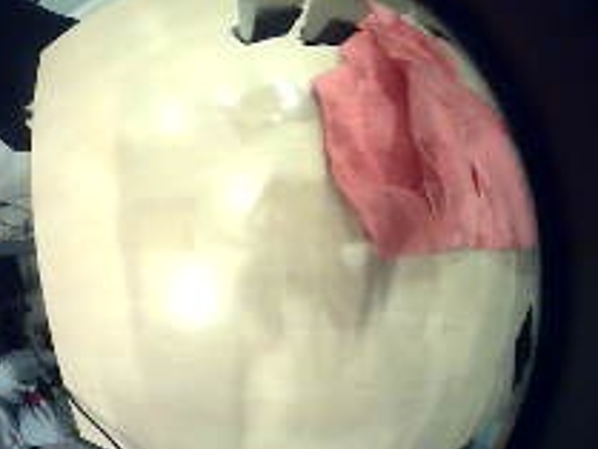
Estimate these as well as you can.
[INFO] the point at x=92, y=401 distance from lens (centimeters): 12.8
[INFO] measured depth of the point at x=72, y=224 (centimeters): 15.1
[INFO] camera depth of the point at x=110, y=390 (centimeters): 13.7
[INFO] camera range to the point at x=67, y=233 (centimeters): 14.8
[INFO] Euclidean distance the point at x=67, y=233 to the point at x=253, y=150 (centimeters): 23.0
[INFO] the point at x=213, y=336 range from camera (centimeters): 16.8
